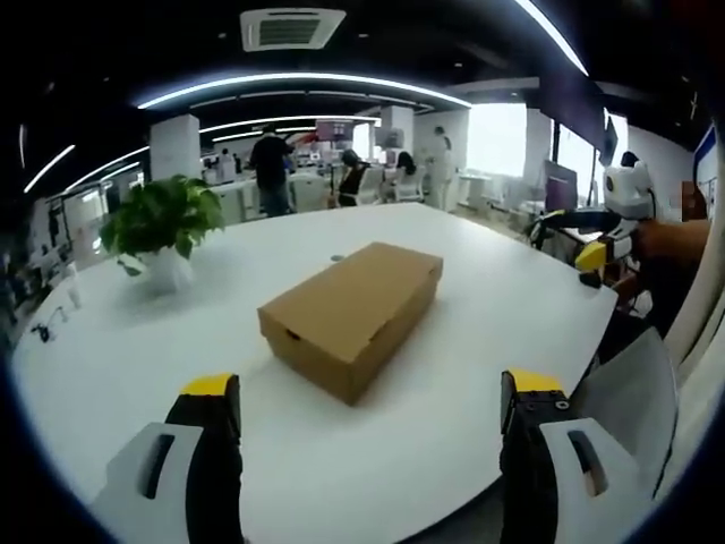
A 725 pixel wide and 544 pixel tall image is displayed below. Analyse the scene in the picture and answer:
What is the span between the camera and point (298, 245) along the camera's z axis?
74.2 centimetres

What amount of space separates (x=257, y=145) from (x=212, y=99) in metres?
2.932

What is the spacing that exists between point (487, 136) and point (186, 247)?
19.167 ft

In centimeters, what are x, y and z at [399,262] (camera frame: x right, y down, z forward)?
(5.0, -1.4, 42.1)

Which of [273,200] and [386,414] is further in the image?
[273,200]

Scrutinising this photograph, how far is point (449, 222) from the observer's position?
1009 millimetres

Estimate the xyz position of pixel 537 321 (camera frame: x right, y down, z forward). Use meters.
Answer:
(0.340, 0.104, 0.396)

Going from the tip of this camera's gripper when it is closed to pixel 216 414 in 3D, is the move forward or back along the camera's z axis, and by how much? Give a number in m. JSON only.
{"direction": "back", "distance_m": 0.060}

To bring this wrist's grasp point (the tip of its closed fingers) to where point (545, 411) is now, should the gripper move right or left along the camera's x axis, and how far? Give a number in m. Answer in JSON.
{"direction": "right", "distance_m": 0.069}

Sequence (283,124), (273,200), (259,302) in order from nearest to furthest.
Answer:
(259,302)
(273,200)
(283,124)

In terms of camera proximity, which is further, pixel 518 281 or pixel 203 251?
pixel 203 251

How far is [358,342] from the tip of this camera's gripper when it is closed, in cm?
12.5

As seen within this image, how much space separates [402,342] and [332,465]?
219mm

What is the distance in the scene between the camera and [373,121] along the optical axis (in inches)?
228.85

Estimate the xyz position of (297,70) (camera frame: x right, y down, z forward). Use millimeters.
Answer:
(-1233, -3334, 2827)

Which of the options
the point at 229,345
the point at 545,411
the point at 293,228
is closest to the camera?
the point at 545,411

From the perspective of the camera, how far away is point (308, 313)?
0.289 m

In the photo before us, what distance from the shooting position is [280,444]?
20.5 cm

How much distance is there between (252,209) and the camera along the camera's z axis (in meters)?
3.141

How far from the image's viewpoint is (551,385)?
7.7cm

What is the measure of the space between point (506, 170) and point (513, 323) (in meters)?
5.105

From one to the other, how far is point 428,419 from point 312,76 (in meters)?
4.618

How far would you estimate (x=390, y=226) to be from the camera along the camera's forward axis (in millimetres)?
924

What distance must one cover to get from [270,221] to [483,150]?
526.2 cm

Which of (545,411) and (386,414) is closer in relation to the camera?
(545,411)

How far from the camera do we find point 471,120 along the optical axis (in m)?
4.610

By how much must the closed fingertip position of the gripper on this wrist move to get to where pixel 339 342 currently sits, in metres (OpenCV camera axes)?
(-0.031, 0.027, 0.122)
